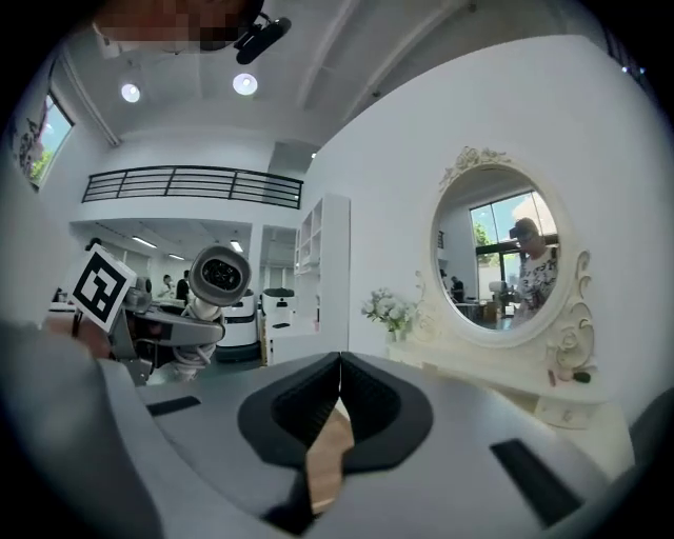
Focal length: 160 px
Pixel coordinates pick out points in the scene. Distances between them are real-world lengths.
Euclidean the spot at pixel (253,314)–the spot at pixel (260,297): 0.54m
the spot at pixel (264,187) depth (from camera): 3.11m
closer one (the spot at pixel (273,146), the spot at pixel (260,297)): the spot at pixel (260,297)
